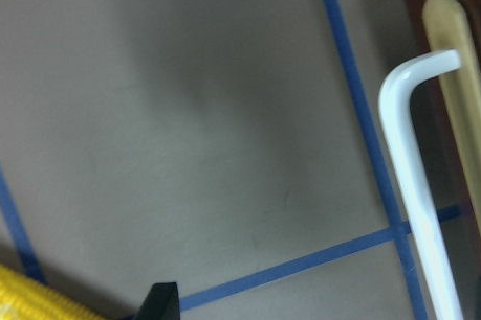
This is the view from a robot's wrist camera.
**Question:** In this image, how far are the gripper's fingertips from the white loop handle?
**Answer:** about 4.3 in

